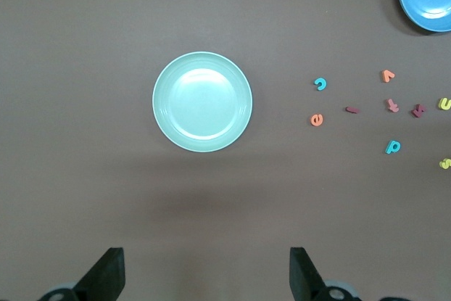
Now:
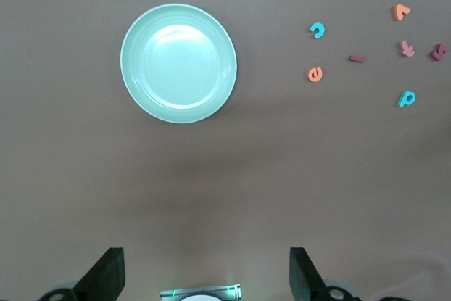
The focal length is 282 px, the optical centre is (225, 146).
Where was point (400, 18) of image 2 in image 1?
[387, 81]
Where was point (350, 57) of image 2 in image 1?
[346, 108]
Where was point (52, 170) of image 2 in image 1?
[72, 185]
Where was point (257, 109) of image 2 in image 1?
[265, 145]
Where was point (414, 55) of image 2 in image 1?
[398, 111]
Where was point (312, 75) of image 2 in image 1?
[314, 120]
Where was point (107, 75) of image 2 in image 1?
[138, 104]
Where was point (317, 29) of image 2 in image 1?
[320, 83]
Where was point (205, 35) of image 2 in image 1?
[227, 79]
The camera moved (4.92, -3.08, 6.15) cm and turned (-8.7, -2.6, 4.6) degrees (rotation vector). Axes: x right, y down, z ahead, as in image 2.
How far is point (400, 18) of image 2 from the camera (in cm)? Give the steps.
Same point in image 1: (387, 81)
Lens distortion: small
With the camera's turn undone = (387, 81) rotated by (8.7, 2.6, -4.6) degrees = (406, 17)
Shift in x = 406 - 400 = 6 px, too small to triangulate
Estimated depth: about 48.8 cm
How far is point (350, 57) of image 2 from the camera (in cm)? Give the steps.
Same point in image 1: (346, 108)
Lens distortion: small
With the camera's turn undone = (346, 108) rotated by (8.7, 2.6, -4.6) degrees = (361, 51)
Shift in x = 361 - 350 = 11 px
Pixels from centre = 361 - 225 = 136 px
Depth = (focal length * move right - pixels from centre * move ahead) / shift = (282 * 4.92 - 136 * 6.15) / 11 = (1387.44 - 836.4) / 11 = 551.04 / 11 = 50.1 cm
